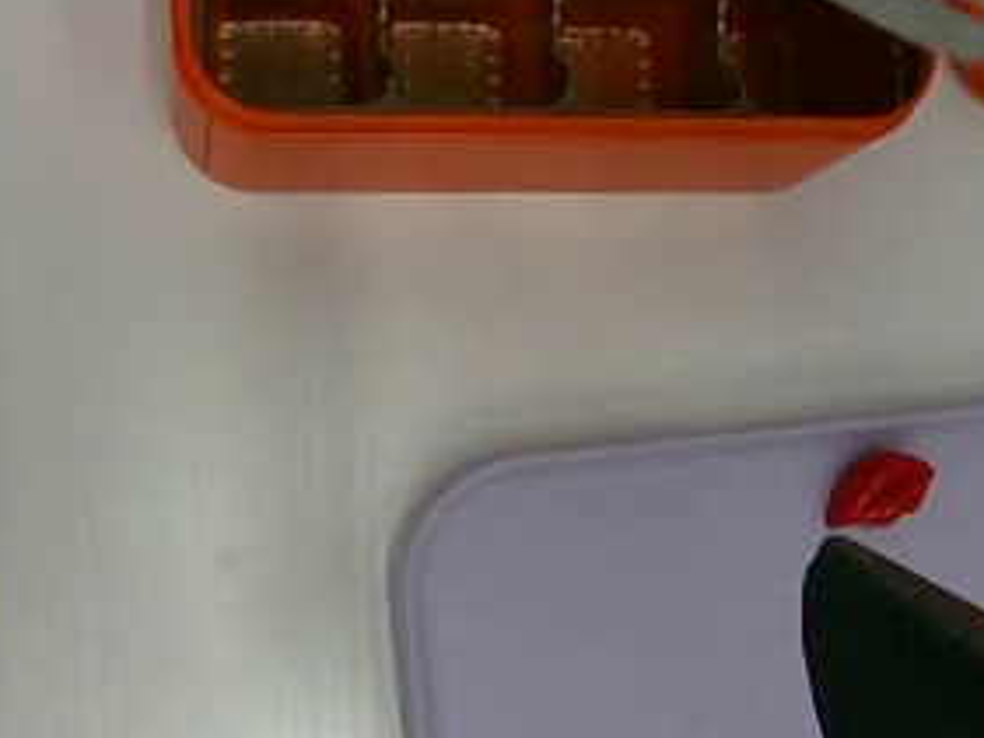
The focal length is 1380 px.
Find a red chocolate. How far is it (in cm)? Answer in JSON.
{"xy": [873, 487], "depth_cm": 36.9}
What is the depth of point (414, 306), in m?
0.363
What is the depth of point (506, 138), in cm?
31.8
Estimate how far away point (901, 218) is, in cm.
39.1
